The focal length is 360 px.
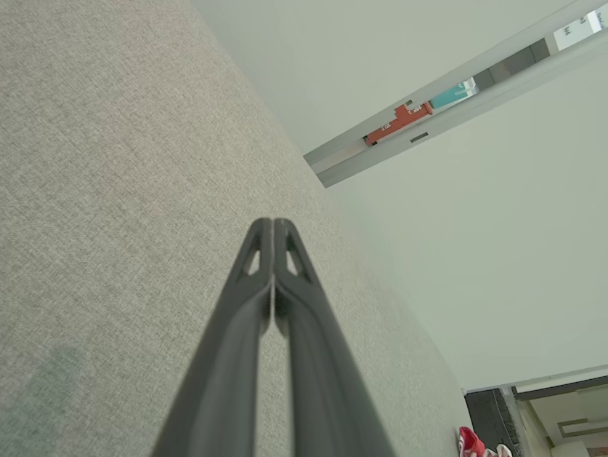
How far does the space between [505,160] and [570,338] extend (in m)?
0.63

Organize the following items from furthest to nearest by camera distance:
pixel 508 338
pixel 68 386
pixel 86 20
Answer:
1. pixel 508 338
2. pixel 86 20
3. pixel 68 386

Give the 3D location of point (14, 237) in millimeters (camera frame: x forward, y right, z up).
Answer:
(134, -122, -4)

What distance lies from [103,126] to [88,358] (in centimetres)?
12.6

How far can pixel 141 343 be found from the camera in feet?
0.55

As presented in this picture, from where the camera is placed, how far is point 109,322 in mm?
157

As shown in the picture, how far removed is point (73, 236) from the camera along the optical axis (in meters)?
0.15

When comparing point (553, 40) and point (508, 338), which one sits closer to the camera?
point (553, 40)

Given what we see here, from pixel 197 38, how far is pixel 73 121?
211 millimetres

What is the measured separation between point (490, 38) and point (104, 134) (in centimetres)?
67.3

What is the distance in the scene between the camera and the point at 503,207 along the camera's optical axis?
82.2cm

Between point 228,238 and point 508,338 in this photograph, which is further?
point 508,338

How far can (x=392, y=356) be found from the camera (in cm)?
42.8

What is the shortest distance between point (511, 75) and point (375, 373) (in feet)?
1.97

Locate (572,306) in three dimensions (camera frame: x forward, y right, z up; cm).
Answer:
(98.2, 69.1, -20.1)

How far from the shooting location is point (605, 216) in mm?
813

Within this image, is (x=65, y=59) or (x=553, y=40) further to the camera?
(x=553, y=40)

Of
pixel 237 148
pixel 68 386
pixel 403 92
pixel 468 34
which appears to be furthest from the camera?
pixel 403 92

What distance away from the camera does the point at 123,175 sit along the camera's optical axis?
7.44 inches

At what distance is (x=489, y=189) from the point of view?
0.80 m

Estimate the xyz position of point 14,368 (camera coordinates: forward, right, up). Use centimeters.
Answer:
(12.3, -11.1, -5.4)

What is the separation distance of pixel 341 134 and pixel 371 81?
122mm

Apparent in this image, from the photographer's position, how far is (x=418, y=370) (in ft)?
1.63
